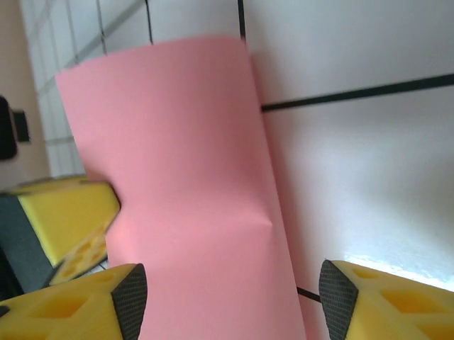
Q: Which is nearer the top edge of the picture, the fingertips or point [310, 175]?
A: Point [310, 175]
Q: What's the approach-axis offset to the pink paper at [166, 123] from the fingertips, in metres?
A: Approx. 0.058 metres
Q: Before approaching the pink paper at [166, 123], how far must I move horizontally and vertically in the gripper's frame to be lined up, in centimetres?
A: Left by 3.0 centimetres, up by 3.5 centimetres
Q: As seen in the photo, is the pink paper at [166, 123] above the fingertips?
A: Yes
